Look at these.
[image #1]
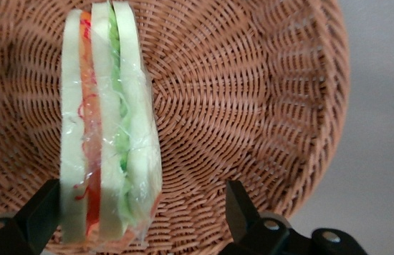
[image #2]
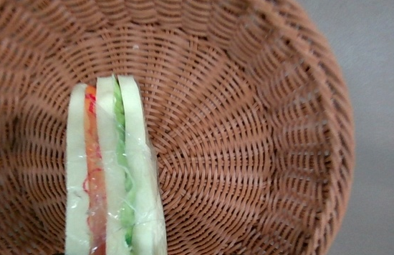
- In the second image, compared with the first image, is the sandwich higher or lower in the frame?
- lower
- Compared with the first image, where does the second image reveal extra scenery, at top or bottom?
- top
